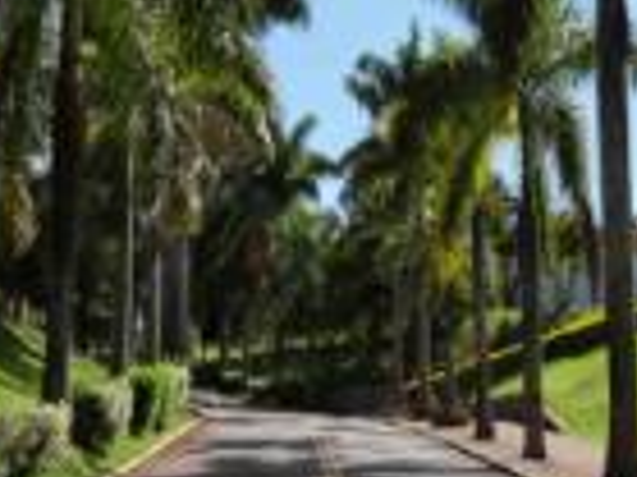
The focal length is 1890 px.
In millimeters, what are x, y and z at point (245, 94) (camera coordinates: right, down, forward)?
(-1411, -2736, 35718)

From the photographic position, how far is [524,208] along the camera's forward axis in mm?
39188

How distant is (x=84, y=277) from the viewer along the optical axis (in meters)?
76.3

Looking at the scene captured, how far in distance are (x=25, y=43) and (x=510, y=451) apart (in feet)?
51.5

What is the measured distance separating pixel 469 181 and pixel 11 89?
12.5 m

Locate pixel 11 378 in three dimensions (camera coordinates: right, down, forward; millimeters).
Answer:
(-7565, 3440, 45996)

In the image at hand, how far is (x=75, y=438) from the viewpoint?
29.3m

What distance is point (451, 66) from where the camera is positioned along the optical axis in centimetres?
3827

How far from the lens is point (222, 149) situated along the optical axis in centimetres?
4674

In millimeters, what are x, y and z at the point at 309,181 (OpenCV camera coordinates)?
(-390, -2112, 69679)

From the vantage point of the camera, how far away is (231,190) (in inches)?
2911

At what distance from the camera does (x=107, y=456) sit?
97.9 feet

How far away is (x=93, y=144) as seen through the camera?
44465 mm

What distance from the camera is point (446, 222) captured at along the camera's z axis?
3985 cm
